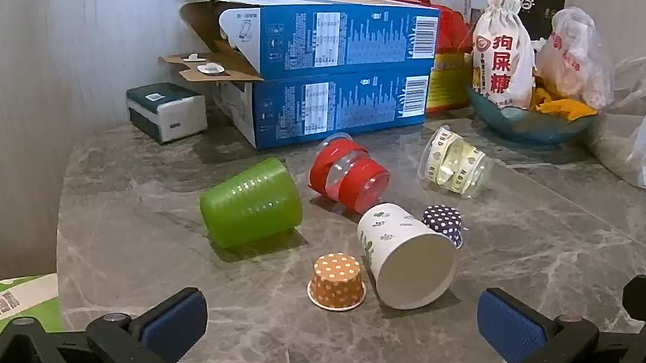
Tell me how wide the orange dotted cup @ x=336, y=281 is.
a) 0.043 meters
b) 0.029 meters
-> a
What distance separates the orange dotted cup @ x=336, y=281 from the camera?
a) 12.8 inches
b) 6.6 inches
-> a
